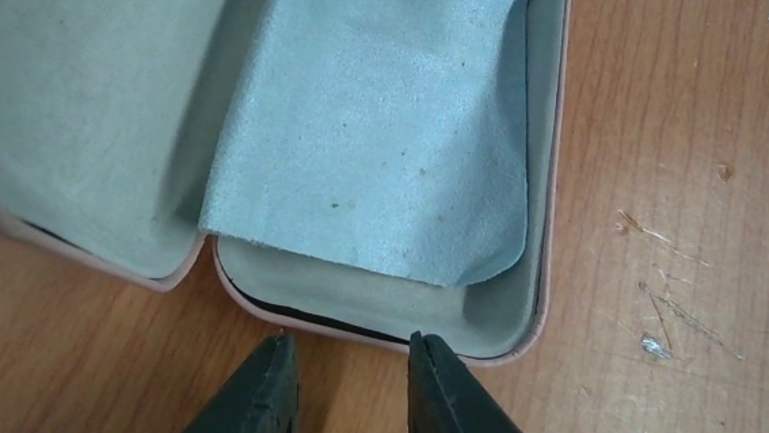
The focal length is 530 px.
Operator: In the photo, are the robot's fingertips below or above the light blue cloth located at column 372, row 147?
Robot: Below.
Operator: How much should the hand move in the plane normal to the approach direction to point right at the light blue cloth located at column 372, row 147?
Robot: Right: 0 centimetres / up: 3 centimetres.
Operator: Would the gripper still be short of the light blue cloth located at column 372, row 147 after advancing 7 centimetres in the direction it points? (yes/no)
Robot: No.
